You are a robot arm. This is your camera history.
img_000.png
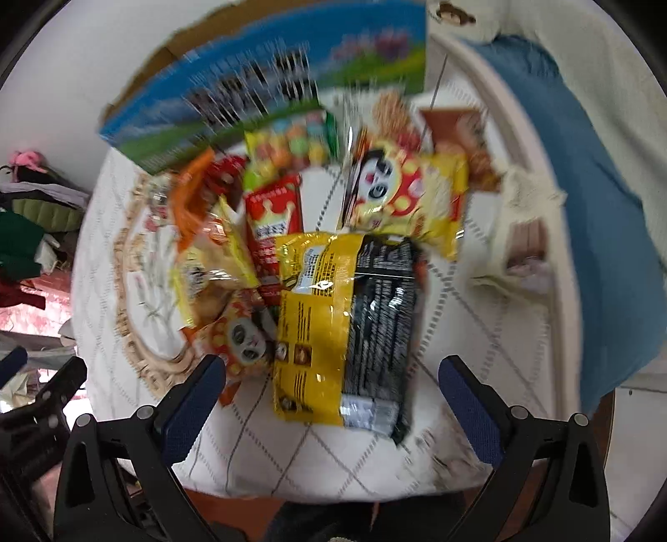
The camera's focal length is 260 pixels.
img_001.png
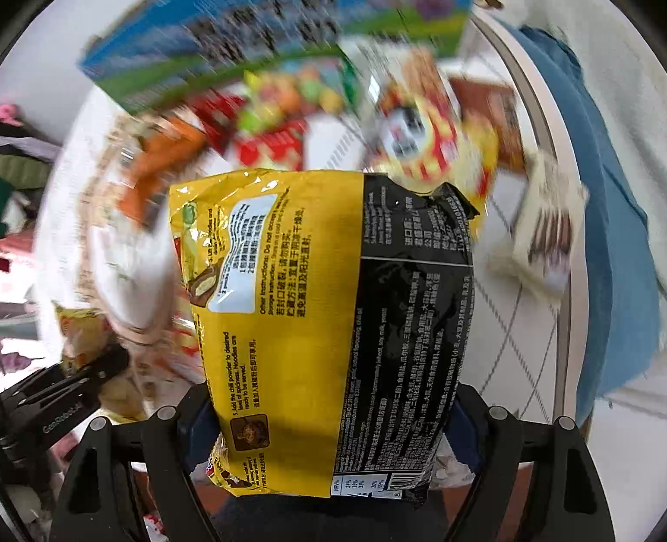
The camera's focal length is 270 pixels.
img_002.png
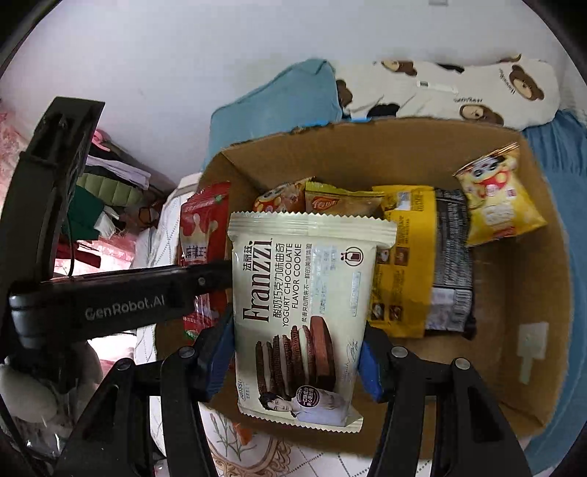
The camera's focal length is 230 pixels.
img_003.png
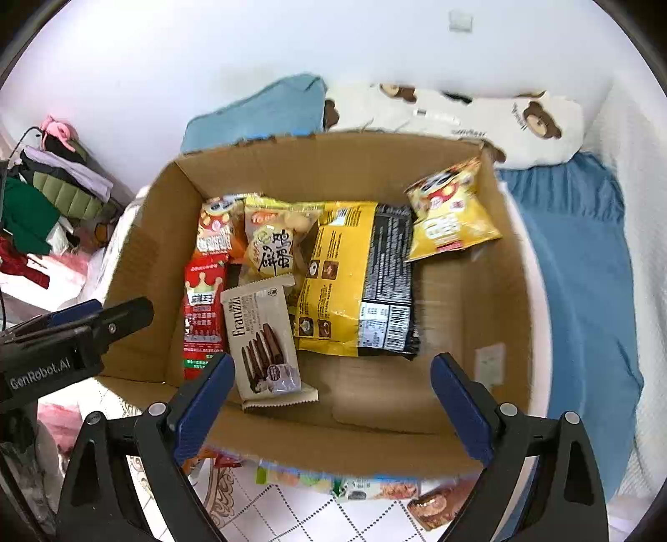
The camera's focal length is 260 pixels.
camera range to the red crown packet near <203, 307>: 24.4 cm
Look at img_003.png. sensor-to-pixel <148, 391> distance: 17.4 cm
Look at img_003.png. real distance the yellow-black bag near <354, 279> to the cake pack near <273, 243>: 8.2 cm
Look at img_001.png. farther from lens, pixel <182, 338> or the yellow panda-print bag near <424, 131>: pixel <182, 338>
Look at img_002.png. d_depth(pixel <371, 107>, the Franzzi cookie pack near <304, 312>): 55.4 cm
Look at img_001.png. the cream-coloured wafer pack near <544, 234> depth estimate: 13.9 cm
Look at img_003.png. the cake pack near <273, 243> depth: 23.4 cm
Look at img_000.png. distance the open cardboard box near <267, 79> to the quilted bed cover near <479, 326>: 30.7 cm
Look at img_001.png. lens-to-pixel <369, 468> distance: 7.3 cm
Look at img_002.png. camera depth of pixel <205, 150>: 137.3 cm
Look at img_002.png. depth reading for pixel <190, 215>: 16.0 cm
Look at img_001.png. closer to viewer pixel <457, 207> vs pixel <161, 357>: pixel <457, 207>
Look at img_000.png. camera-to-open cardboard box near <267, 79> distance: 19.1 cm
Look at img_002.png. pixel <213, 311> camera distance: 14.5 cm
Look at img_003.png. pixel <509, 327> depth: 14.4 cm
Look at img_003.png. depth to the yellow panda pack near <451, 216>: 18.4 cm
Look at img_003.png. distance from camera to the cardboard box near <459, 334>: 22.2 cm
